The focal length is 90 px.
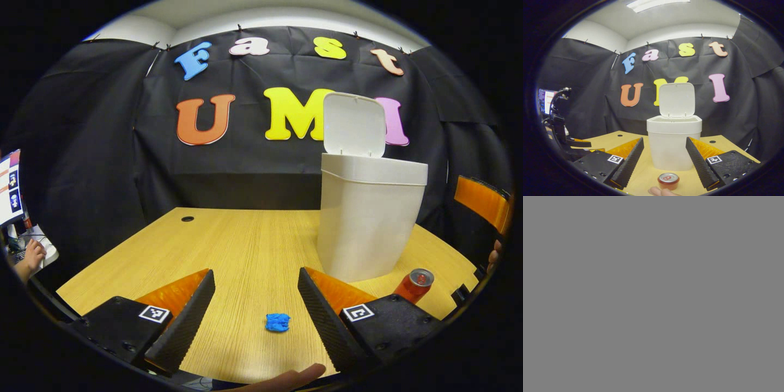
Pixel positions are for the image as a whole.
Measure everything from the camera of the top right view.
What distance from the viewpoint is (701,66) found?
708mm

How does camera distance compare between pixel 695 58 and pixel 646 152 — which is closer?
pixel 646 152

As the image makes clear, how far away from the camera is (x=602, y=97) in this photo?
1.044 m

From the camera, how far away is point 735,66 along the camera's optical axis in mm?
500

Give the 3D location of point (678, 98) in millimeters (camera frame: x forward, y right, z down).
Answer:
(427, 124, -1)

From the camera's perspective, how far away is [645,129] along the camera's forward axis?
84.8cm

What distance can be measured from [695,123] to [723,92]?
0.589 m

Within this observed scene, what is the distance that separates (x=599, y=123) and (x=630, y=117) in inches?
18.39

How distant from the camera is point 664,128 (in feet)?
0.852

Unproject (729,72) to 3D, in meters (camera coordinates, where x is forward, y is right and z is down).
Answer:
(0.536, 0.694, -0.293)

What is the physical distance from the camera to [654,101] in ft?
2.835

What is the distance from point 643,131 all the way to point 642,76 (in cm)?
68.6

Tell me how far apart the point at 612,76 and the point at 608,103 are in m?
0.451

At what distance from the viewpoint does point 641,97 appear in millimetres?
922

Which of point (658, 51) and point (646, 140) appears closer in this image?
point (646, 140)

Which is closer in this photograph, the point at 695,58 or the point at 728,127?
the point at 728,127

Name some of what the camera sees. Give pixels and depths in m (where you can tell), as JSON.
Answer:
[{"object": "can", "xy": [668, 180]}, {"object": "bin", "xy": [673, 146], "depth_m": 0.248}]

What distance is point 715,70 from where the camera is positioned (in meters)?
0.624
